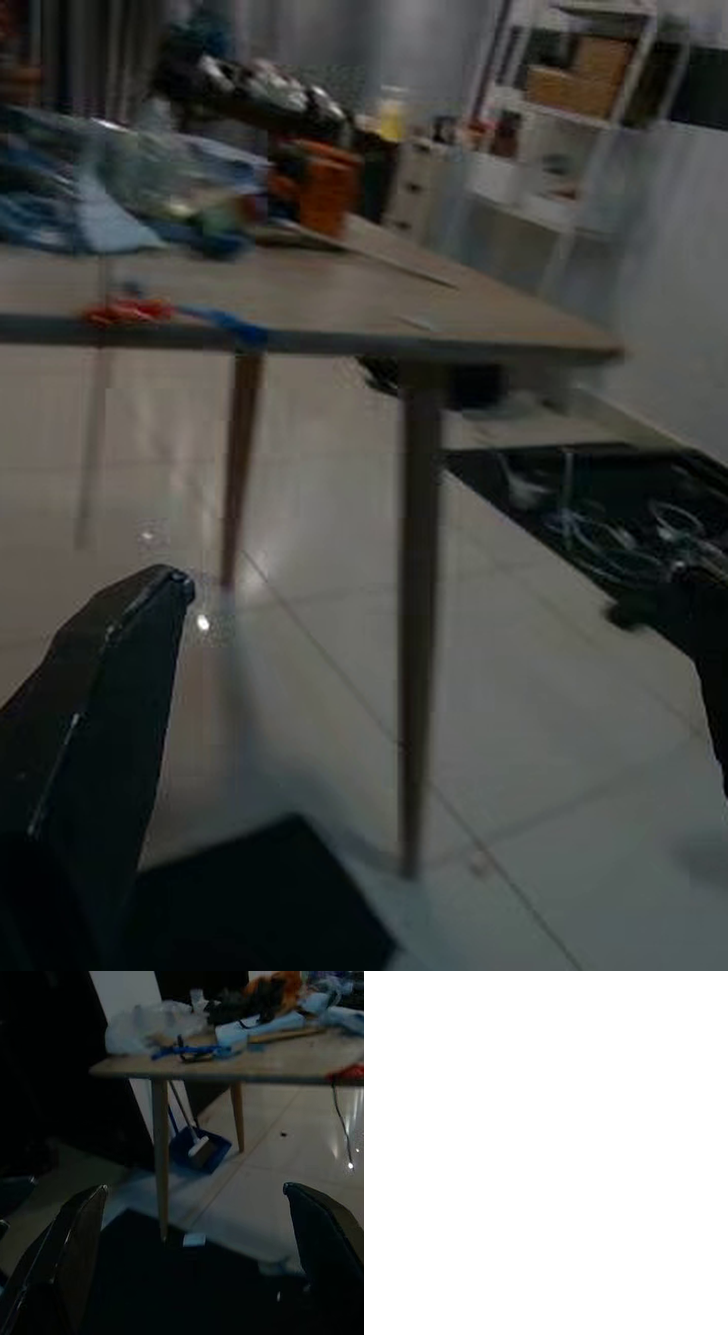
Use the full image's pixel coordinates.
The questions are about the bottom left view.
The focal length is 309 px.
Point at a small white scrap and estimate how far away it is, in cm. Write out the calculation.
Position in the image: (195, 1238)
Opposite edges: (183, 1239), (205, 1239)
Size in pixels = 205 - 183 = 22 px
True size ~ 8.7 cm
Distance = focal length * true size / size in pixels = 309 * 8.7 / 22 = 122.2 cm
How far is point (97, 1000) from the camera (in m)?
1.16
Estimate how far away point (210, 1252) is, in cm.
109.3
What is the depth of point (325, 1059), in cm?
48.9
